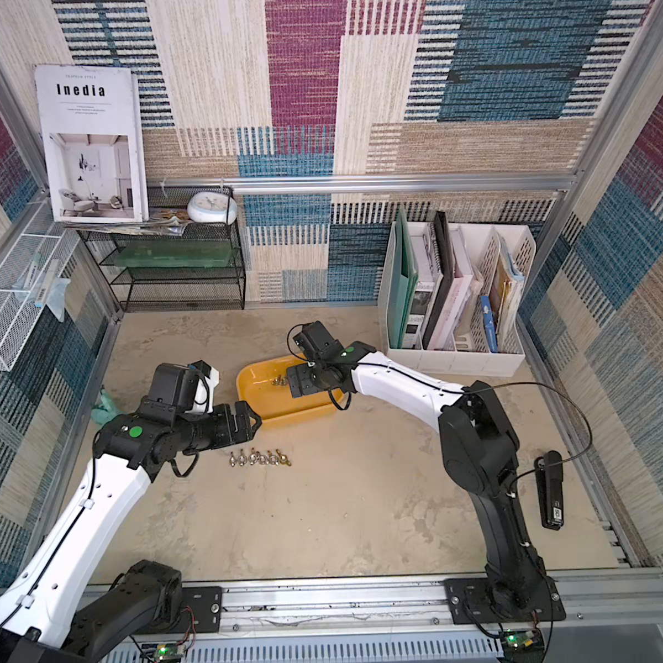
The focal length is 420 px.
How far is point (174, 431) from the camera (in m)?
0.56
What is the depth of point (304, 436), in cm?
96.1
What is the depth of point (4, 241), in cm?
80.6
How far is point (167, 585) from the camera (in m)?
0.65
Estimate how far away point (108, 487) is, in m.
0.47
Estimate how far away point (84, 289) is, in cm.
112.8
